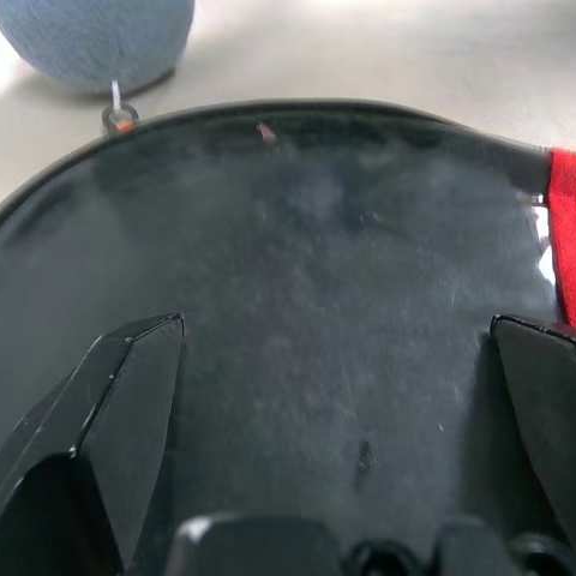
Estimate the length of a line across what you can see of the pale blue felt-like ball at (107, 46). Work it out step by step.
Actual size ≈ 6.0 cm
Edges: (13, 46), (184, 46)
Size in pixels = 184 − 13 = 171 px
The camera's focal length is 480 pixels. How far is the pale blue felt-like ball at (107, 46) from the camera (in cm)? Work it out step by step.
Distance from the camera = focal length × actual size / size in pixels = 480 × 6.0 / 171 = 16.8 cm
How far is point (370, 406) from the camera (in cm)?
9.8
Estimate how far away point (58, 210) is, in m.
0.130
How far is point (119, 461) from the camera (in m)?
0.066
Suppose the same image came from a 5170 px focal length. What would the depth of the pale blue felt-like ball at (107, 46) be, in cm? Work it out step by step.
Distance from the camera = focal length × actual size / size in pixels = 5170 × 6.0 / 171 = 181.4 cm
